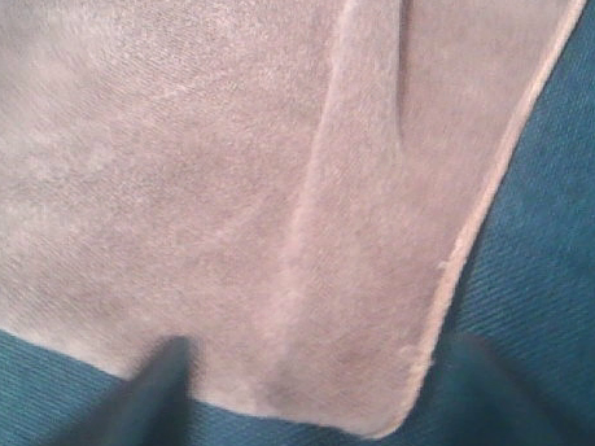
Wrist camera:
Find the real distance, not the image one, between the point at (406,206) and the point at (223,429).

7.5 cm

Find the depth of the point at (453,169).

17.8 cm

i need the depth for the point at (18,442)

17.7 cm

